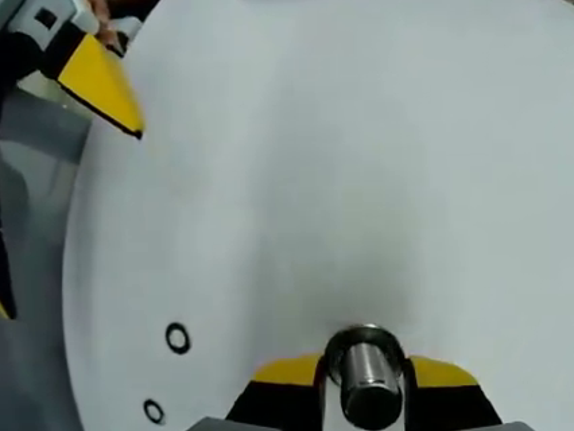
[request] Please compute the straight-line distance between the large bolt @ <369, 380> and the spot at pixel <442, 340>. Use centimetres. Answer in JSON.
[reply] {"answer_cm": 7.3}
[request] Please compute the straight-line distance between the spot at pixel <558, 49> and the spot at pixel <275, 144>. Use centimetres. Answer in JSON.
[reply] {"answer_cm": 27.5}
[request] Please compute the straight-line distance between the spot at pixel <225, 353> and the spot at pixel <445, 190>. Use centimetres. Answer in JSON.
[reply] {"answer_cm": 15.0}
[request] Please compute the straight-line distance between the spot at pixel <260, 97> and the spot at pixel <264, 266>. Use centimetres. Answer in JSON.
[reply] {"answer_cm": 10.5}
